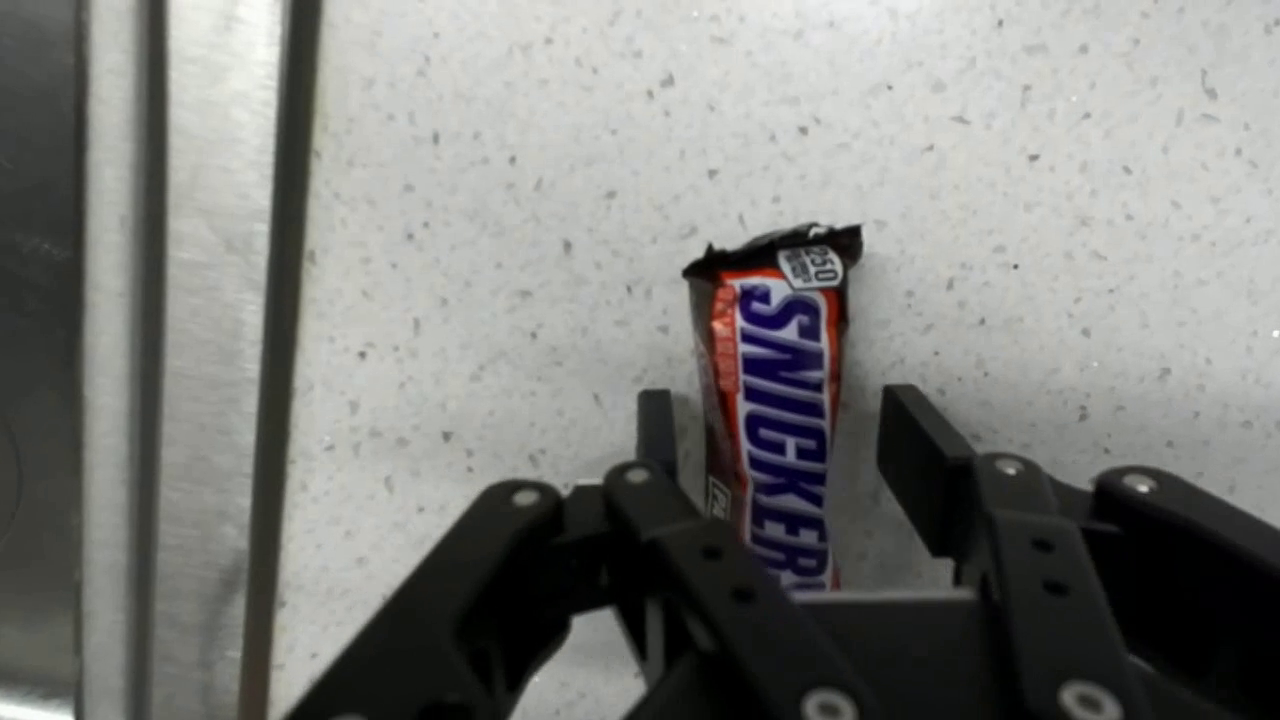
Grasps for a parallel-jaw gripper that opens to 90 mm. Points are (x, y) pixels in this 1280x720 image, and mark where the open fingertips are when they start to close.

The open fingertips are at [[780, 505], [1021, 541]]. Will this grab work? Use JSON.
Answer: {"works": false, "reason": "finger_hits_object"}

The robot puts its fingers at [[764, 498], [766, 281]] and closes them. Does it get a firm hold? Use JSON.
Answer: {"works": false, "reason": "too_narrow"}

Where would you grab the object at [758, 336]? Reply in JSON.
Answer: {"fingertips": [[652, 406], [879, 381]]}

